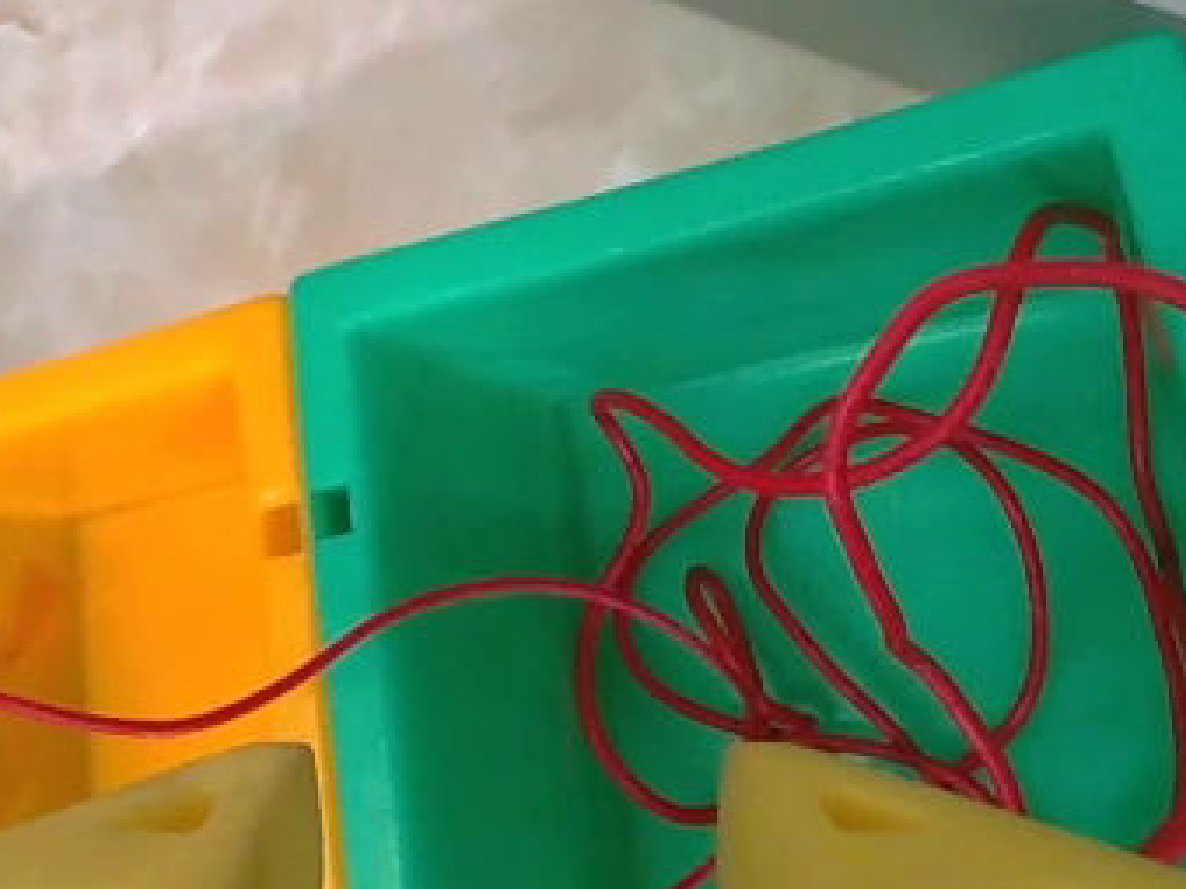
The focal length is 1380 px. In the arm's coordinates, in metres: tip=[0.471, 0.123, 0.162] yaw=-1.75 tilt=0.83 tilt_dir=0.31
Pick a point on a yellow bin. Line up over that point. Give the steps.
Yellow bin: at (71, 530)
Going straight down, the gripper lands at: (930, 719)
Error right in the image: about -0.180 m
Error up in the image: about 0.038 m
Image right, in the arm's axes = (cos(yaw), sin(yaw)) = (cos(-1.75), sin(-1.75)) = (-0.178, -0.984)
Image up, in the arm's axes = (-sin(yaw), cos(yaw)) = (0.984, -0.178)
Move = error right * image right + error up * image up = -0.180 * (-0.178, -0.984) + 0.038 * (0.984, -0.178) = (0.069, 0.170) m
Goal = tip + move = (0.471, 0.123) + (0.069, 0.170) = (0.540, 0.293) m
Distance to move = sqrt(0.069^2 + 0.170^2) = 0.183 m
Lined up before moving (within 0.02 m)? 0.183 >= 0.02, so no
